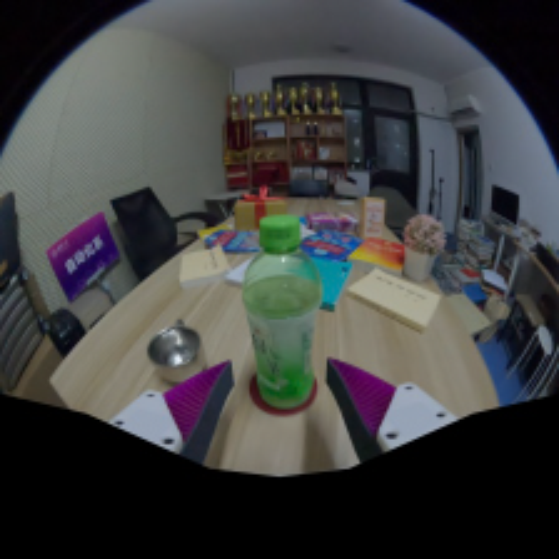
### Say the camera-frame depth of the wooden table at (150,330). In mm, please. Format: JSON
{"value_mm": 355}

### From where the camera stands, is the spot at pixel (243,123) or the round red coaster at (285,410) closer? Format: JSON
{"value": "round red coaster at (285,410)"}

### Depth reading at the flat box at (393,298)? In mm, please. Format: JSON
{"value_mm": 400}

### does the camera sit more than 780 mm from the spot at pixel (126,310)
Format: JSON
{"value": false}

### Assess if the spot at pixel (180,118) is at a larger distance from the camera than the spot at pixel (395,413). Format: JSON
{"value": true}

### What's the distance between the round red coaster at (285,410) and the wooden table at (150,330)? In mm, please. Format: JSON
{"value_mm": 292}

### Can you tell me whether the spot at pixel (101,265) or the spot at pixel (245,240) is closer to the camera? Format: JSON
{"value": "spot at pixel (245,240)"}

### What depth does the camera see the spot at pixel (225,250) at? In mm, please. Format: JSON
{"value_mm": 702}

